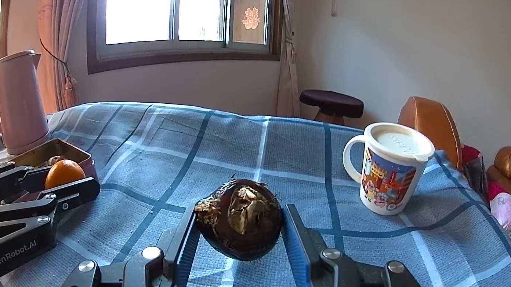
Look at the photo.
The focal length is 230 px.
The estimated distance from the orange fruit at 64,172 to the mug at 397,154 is 311 mm.
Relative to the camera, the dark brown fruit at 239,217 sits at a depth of 102 mm.
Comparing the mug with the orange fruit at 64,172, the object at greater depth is the mug.
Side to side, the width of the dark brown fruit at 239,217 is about 40 mm.
